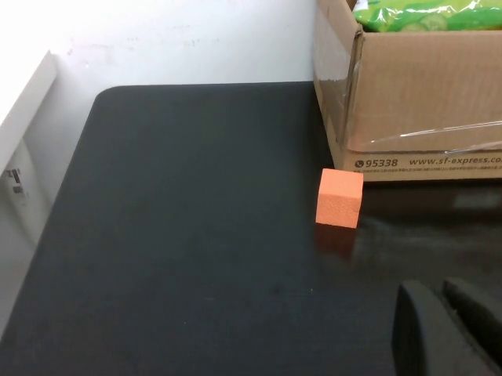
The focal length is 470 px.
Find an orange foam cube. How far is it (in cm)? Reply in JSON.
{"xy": [340, 189], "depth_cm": 41.5}
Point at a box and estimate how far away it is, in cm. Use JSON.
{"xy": [410, 101], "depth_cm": 40.6}
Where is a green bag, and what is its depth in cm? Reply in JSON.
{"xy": [380, 16], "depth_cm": 48.0}
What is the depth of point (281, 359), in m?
0.330
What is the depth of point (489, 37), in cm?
37.1
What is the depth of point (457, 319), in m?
0.092
